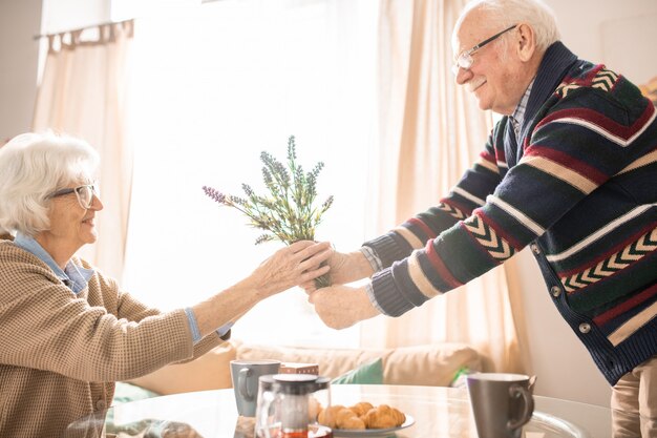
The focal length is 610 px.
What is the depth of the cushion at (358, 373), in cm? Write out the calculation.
Edges: (331, 380), (383, 380)
True size: about 24.1 cm
Apparent size = 383 - 331 = 52 px
Distance = focal length * true size / apparent size = 610 * 24.1 / 52 = 282.7 cm
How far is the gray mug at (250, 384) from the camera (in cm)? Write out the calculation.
Edges: (254, 360), (254, 416)
True size: about 11.4 cm
Apparent size = 416 - 360 = 56 px
Distance = focal length * true size / apparent size = 610 * 11.4 / 56 = 124.2 cm
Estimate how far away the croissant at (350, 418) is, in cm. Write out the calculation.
Edges: (335, 424), (365, 425)
True size: about 5.5 cm
Apparent size = sqrt((365 - 335)^2 + (425 - 424)^2) = 30 px
Distance = focal length * true size / apparent size = 610 * 5.5 / 30 = 111.8 cm
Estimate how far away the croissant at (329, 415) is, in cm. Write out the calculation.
Edges: (339, 404), (328, 427)
True size: about 3.6 cm
Apparent size = sqrt((339 - 328)^2 + (427 - 404)^2) = 25 px
Distance = focal length * true size / apparent size = 610 * 3.6 / 25 = 87.8 cm
